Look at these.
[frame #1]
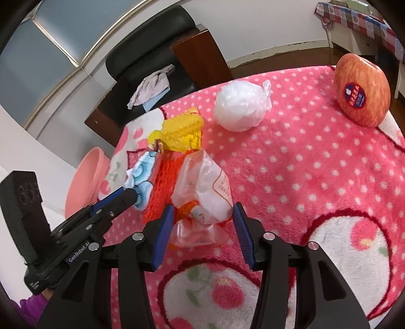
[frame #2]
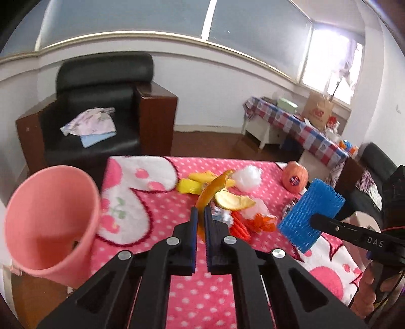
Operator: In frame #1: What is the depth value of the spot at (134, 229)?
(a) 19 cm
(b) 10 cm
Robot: a
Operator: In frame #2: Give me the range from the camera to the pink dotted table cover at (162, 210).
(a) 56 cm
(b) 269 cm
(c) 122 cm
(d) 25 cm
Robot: d
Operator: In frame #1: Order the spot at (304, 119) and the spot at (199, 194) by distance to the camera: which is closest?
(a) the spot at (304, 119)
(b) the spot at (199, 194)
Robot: b
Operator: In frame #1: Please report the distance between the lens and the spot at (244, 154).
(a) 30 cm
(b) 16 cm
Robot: b
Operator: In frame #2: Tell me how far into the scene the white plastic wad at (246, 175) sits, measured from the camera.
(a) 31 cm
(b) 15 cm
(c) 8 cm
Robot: a
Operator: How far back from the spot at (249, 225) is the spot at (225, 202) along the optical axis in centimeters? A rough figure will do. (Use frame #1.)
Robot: 3 cm
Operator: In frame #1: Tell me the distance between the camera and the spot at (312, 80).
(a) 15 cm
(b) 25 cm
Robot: a
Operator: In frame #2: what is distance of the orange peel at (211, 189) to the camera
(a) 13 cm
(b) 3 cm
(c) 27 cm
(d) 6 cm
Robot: a
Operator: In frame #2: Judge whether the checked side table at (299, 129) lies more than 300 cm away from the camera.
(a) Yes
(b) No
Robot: b
